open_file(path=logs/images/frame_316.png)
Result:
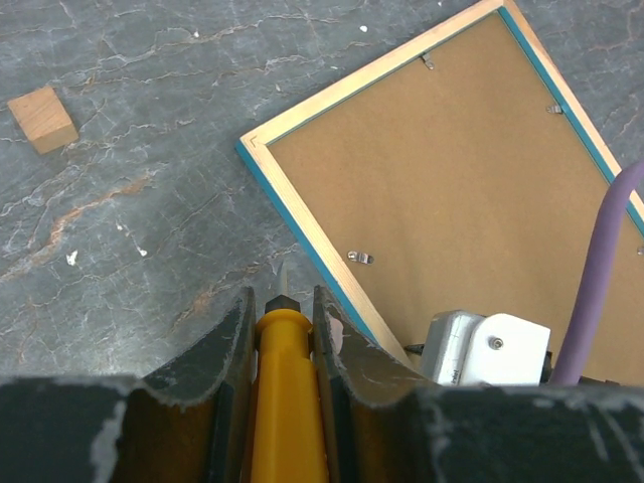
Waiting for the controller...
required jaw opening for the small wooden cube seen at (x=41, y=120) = 1.2 inches
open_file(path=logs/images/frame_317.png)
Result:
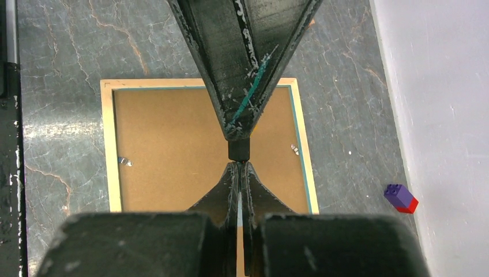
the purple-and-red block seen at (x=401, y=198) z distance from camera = 20.1 inches
